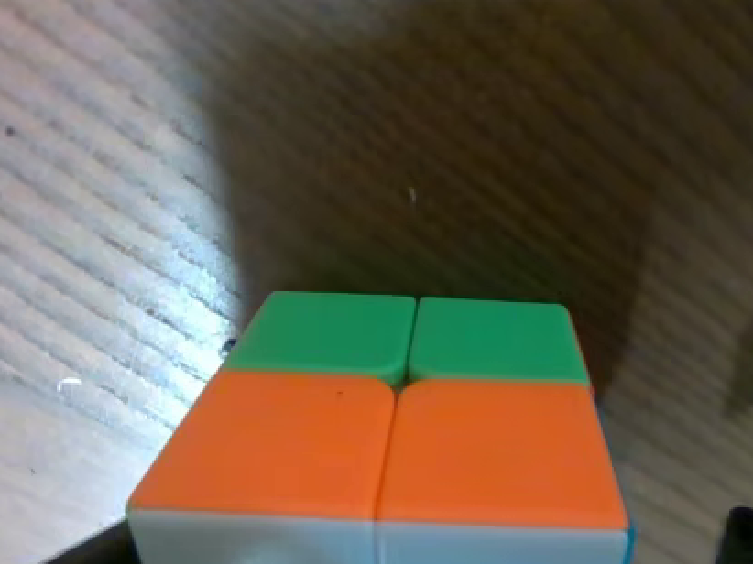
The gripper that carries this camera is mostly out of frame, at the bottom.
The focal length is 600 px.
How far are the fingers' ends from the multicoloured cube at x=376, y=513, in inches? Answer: roughly 1.6 in
